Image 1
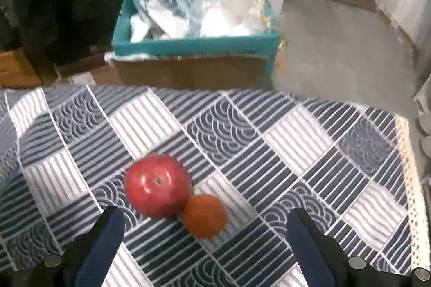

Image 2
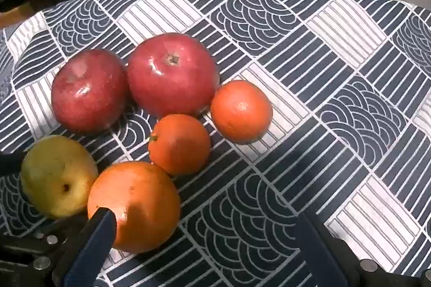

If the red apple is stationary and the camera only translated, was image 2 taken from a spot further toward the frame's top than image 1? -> no
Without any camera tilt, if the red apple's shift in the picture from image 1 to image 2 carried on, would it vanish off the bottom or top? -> top
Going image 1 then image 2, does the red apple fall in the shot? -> no
